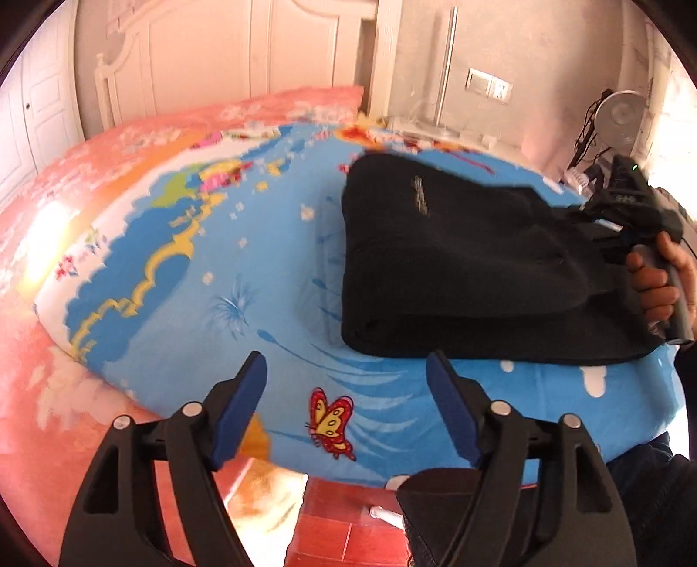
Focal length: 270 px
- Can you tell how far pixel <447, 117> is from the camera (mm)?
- Approximately 793 millimetres.
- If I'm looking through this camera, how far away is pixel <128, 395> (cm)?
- Approximately 14 centimetres.
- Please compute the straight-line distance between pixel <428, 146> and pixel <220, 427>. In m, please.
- Approximately 0.57 metres.
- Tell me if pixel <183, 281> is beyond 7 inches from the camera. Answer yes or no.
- Yes.
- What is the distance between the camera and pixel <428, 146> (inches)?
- Approximately 19 inches.
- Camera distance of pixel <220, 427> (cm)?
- Approximately 7 centimetres.
